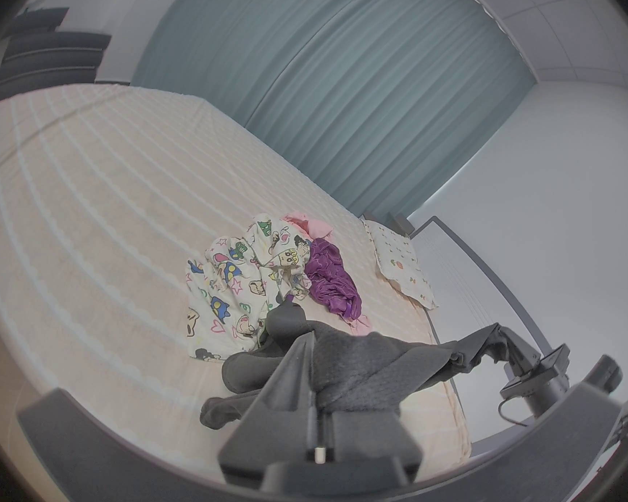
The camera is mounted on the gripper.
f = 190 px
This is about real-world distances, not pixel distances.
**What is the Euclidean distance between pixel [407, 211] and pixel [352, 180]?**
0.639 m

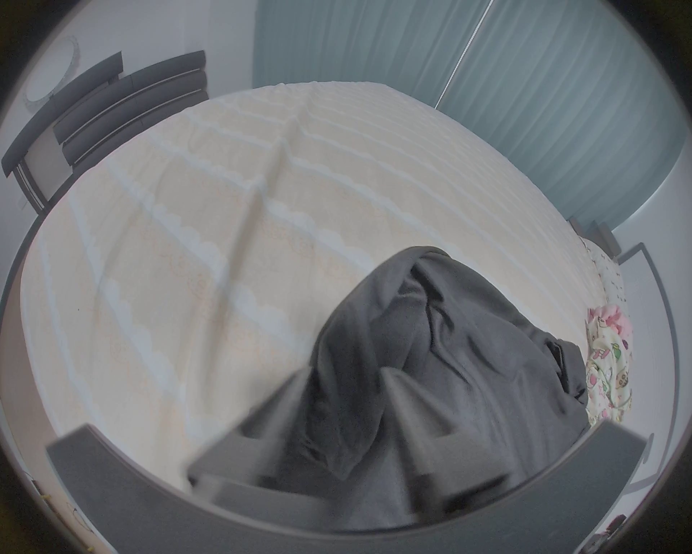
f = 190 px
**What is the Euclidean distance between pixel [406, 138] and pixel [244, 296]?**
0.389 m

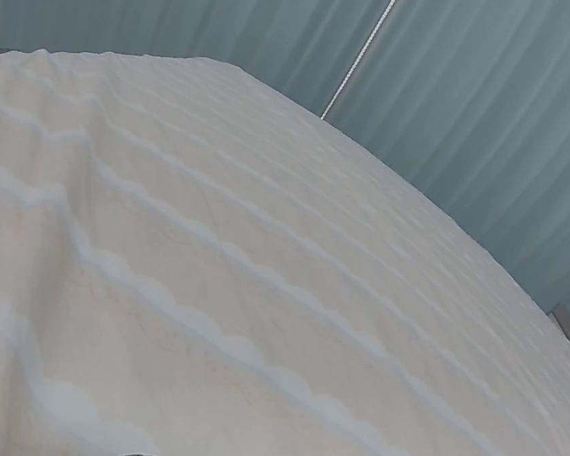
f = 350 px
**What is the Euclidean distance between pixel [161, 135] and pixel [87, 264]?**
0.205 m

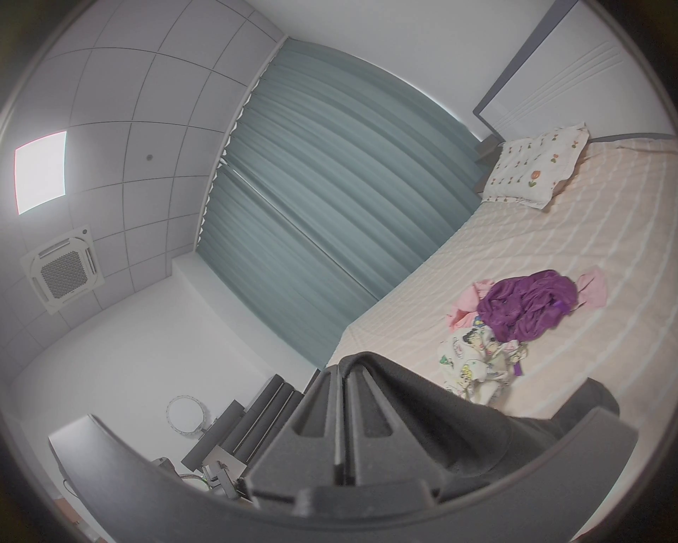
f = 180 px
**What is the Euclidean distance between pixel [437, 210] and pixel [267, 342]?**
2.682 m

